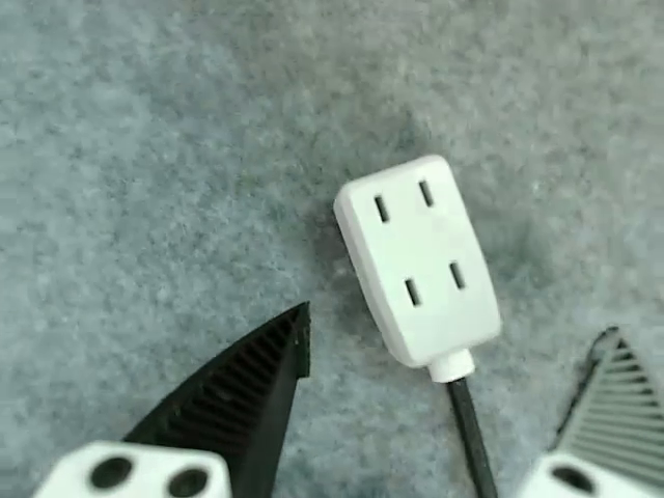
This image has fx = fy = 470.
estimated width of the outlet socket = 2.9 centimeters
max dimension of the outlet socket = 5.2 centimeters
